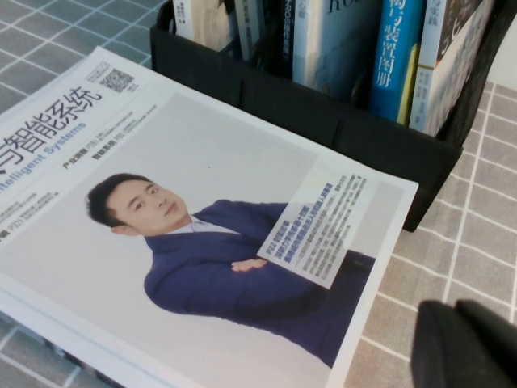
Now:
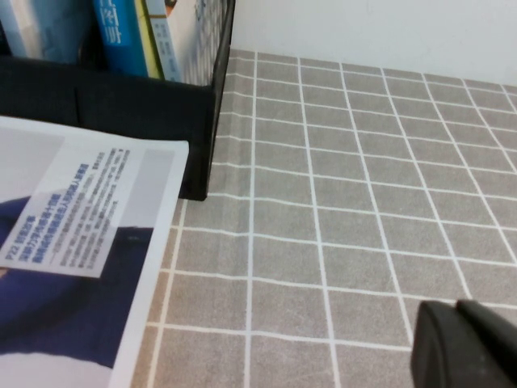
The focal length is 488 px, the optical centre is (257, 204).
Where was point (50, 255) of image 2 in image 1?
[296, 259]
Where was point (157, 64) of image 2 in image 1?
[409, 103]
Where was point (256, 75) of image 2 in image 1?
[489, 110]
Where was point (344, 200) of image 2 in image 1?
out of view
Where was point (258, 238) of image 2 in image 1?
[455, 284]
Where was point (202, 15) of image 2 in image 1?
[460, 57]
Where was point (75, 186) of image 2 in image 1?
[320, 202]
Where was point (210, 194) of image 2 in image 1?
[419, 227]
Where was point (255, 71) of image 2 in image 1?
[489, 105]
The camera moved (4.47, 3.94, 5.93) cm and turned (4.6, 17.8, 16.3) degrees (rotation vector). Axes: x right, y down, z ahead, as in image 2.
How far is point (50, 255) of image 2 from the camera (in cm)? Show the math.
In image 1: (296, 259)
Lens distortion: small
With the camera's turn undone = (296, 259) rotated by (-4.6, -17.8, -16.3) degrees = (164, 309)
Parallax in x = 164 − 50 = 114 px
Pixels from centre = 164 − 257 = -93 px
Depth = (focal length × move right − pixels from centre × move ahead) / parallax = (488 × 4.47 − (-93) × 5.93) / 114 = (2181.36 − (-551.49)) / 114 = 2732.85 / 114 = 24.0 cm
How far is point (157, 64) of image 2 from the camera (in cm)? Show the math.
In image 1: (409, 103)
Lens distortion: small
With the camera's turn undone = (409, 103) rotated by (-4.6, -17.8, -16.3) degrees = (227, 130)
Parallax in x = 227 − 157 = 70 px
Pixels from centre = 227 − 257 = -30 px
Depth = (focal length × move right − pixels from centre × move ahead) / parallax = (488 × 4.47 − (-30) × 5.93) / 70 = (2181.36 − (-177.9)) / 70 = 2359.26 / 70 = 33.7 cm
